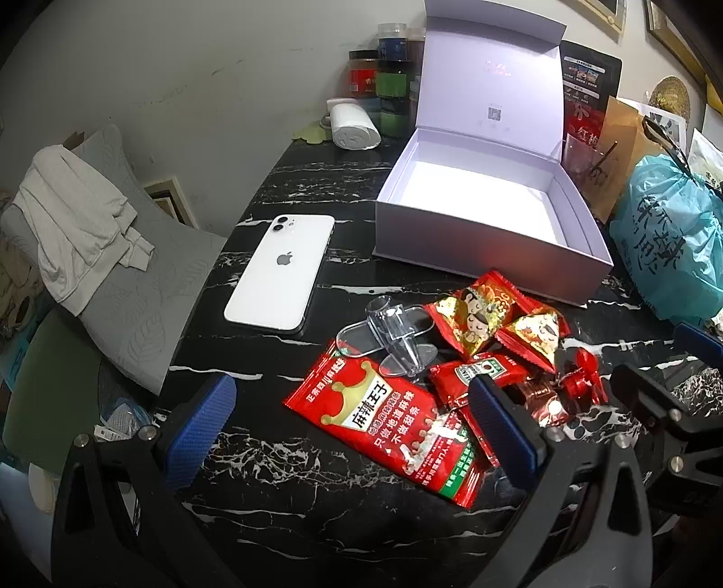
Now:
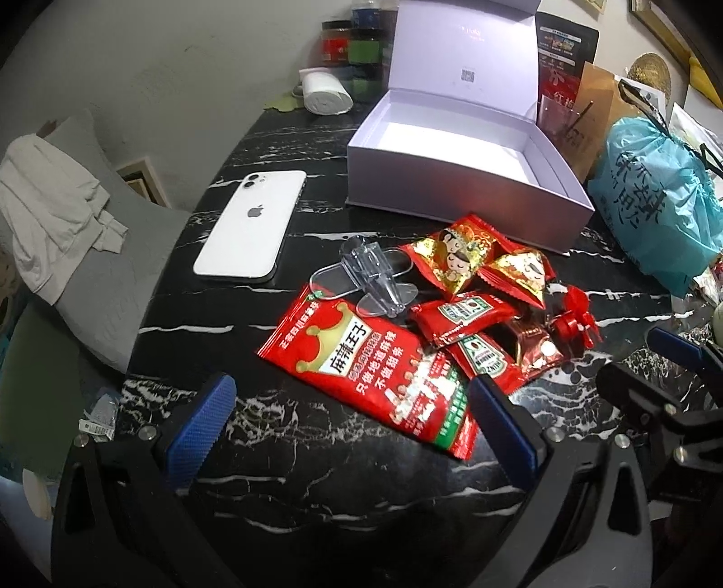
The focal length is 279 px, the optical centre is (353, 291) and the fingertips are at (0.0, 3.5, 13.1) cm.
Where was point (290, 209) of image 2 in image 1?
[318, 259]
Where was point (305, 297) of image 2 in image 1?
[331, 353]
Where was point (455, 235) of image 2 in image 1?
[476, 295]
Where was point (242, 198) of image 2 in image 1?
[272, 243]
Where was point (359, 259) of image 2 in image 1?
[384, 321]
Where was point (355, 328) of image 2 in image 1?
[377, 387]
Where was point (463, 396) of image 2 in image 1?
[470, 453]
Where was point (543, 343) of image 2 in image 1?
[550, 402]
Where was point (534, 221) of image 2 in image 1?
[554, 277]
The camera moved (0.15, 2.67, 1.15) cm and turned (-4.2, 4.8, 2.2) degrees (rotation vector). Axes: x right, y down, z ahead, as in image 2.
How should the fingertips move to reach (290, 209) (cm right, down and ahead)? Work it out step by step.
In image 1: (318, 259)
Lens distortion: too large to triangulate
Estimated depth ~ 23.6 cm
Right of the camera ~ -5.6 cm
Down from the camera ~ -7.3 cm
From the fingertips = (right, down, depth) - fingertips = (-5.6, -7.3, 23.6) - (0.0, 3.5, 13.1) = (-5.6, -10.8, 10.5) cm
Would closing now pinch that exact spot? no
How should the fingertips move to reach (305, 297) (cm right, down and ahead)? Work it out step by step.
In image 1: (331, 353)
Lens distortion: small
Without the rotation = (331, 353) rotated by (4.2, -4.8, -2.2) degrees = (310, 334)
Parallax in y = 334 - 297 = 37 px
Pixels from centre = 334 - 291 = 43 px
Depth = (focal length * move down - pixels from centre * move ahead) / parallax = (279 * 2.67 - 43 * 1.15) / 37 = (744.93 - 49.45) / 37 = 695.48 / 37 = 18.8 cm
Right of the camera = (x - centre x) * depth / focal length = (305 - 353) * 18.8 / 279 = -3.2 cm
Down from the camera = (y - centre y) * depth / focal length = (297 - 291) * 18.8 / 279 = 0.4 cm
From the fingertips = (right, down, depth) - fingertips = (-3.2, 0.4, 18.8) - (0.0, 3.5, 13.1) = (-3.2, -3.1, 5.7) cm
Would closing now pinch that exact spot? no
